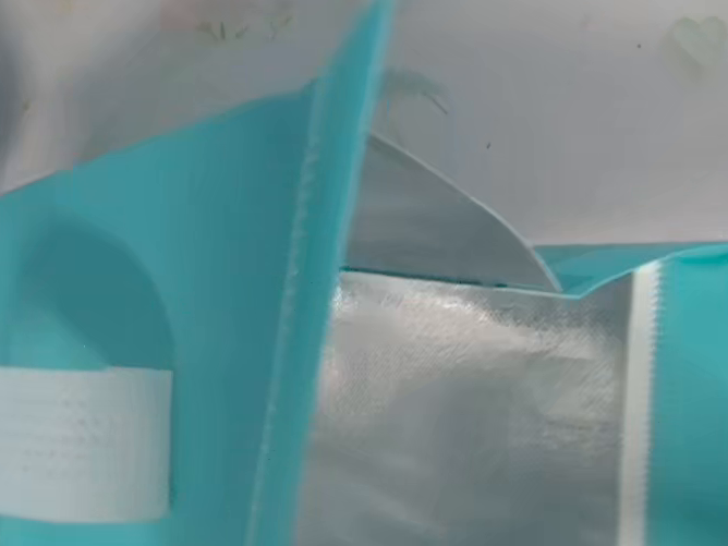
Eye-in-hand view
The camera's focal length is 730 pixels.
Prompt: Order point 655,533 and point 411,79 by distance to the camera: which is closest?
Response: Point 655,533

Prompt: Give the depth of point 550,153 relative to the camera. Report lengths in inches.
Response: 17.9 inches

Prompt: depth of point 40,165
Report lengths in inches.
Response: 15.5 inches

Prompt: depth from camera for point 583,8
Report lengths in inches.
Response: 18.7 inches

Prompt: Tell me the distance from the viewpoint to point 566,73. Report lengths in inches.
Response: 18.4 inches

Prompt: How far away does point 635,150 sit from the point where this was shot (inches)?
Response: 18.4 inches

